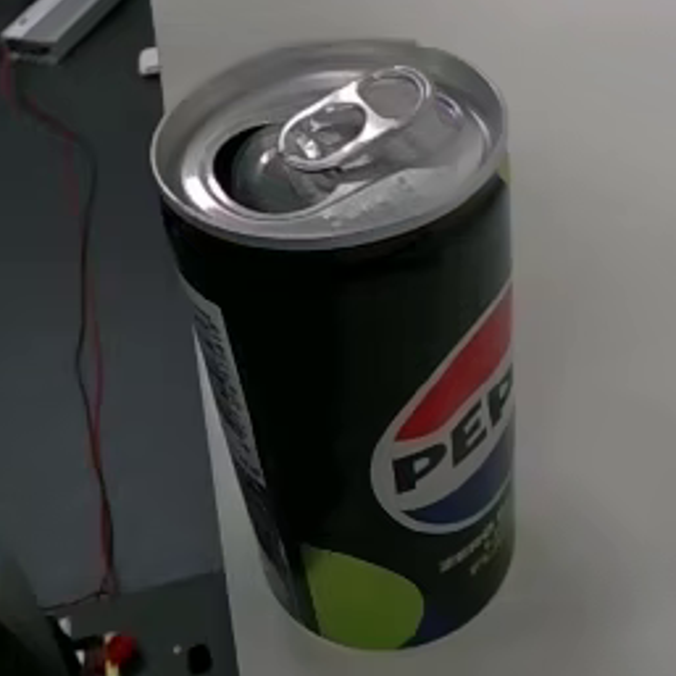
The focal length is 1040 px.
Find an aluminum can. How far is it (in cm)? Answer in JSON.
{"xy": [356, 345], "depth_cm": 14.3}
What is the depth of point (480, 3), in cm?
39.7
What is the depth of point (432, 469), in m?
0.162
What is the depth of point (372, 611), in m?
0.185
